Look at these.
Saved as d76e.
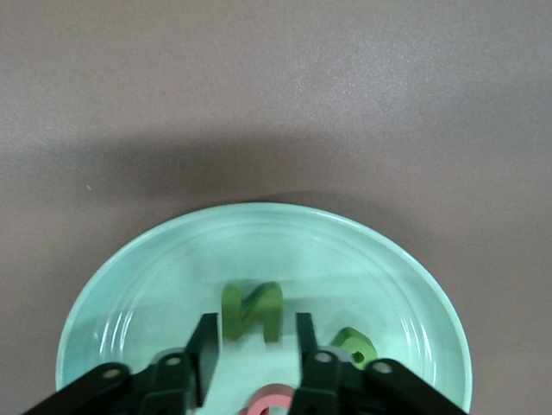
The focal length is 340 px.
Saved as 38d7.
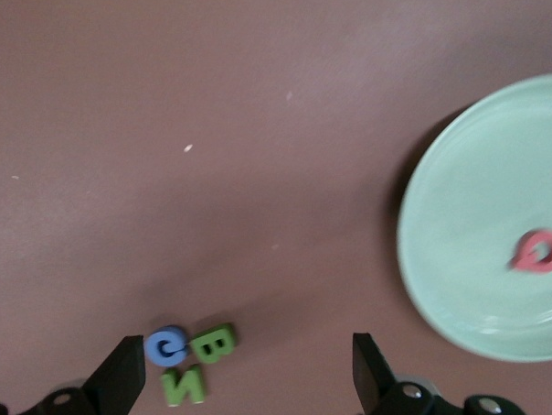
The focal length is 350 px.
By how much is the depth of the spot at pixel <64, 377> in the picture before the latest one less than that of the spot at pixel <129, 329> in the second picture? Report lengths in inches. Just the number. 4.8
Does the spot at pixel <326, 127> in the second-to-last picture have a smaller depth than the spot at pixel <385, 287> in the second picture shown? Yes
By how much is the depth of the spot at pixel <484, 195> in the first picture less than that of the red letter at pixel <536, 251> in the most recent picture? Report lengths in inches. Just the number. 4.1
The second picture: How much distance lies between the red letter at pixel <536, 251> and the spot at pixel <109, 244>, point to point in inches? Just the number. 12.7
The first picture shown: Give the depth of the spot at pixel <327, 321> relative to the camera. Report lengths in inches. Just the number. 6.9
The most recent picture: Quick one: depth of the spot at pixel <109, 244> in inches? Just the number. 10.6
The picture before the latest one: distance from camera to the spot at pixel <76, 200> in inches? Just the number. 6.4
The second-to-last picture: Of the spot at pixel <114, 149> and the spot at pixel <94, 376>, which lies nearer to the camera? spot at pixel <94, 376>
